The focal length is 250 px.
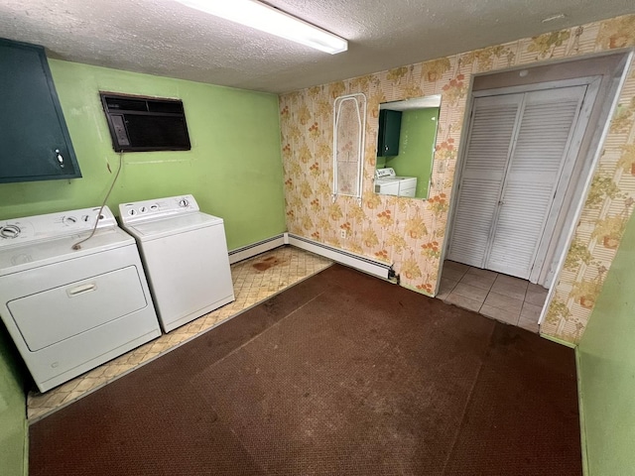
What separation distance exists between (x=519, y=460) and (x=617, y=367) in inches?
26.6

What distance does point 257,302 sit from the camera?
2.50 metres

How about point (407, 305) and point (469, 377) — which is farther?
point (407, 305)

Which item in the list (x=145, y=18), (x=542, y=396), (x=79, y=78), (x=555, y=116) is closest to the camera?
(x=145, y=18)

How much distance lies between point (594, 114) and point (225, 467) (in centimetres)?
374

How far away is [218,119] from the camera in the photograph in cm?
275

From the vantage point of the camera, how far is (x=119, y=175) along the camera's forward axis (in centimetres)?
224

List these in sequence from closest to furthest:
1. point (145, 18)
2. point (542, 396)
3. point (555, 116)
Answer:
point (145, 18) < point (542, 396) < point (555, 116)

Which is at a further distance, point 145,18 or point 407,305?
point 407,305

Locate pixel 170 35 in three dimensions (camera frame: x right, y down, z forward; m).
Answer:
(-0.86, -1.19, 1.44)

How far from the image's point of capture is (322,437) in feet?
4.43

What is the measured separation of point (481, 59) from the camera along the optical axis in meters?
1.80

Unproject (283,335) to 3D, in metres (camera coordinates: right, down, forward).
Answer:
(-0.29, 0.82, 2.07)

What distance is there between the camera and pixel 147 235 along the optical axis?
6.06 ft

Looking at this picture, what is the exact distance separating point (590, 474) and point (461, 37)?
2453 millimetres

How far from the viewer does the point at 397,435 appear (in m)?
1.35

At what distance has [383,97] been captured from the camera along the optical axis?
7.80 feet

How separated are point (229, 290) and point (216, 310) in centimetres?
23

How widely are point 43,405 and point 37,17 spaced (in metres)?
2.19

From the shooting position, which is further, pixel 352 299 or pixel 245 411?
pixel 352 299

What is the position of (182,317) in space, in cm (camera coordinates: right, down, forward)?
(-120, 71, 217)

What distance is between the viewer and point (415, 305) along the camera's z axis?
7.95 feet

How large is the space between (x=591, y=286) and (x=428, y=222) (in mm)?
1187
